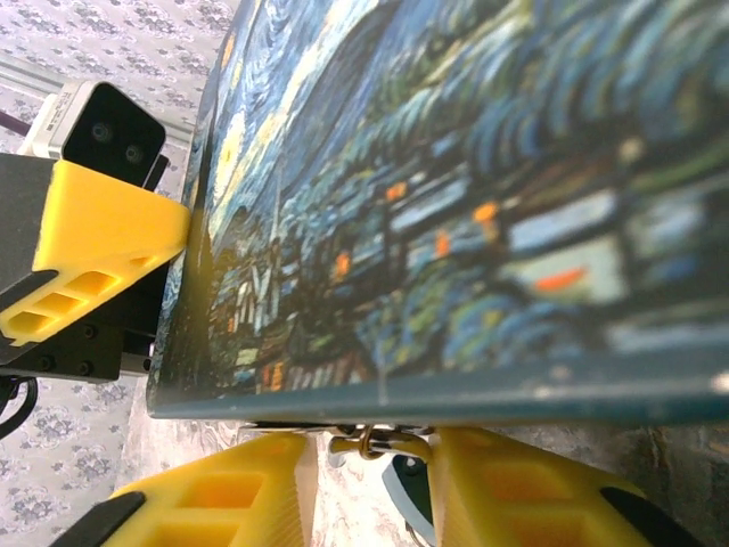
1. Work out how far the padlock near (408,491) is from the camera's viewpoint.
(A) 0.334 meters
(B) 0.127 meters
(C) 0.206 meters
B
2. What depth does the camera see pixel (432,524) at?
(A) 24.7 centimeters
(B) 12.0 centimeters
B
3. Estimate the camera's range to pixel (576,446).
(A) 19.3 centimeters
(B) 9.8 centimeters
B
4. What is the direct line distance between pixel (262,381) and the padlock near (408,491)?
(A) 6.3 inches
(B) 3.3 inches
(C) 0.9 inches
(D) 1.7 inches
B
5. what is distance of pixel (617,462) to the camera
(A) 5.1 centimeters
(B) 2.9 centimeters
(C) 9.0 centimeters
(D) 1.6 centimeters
C
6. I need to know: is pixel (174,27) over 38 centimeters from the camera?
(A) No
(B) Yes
B
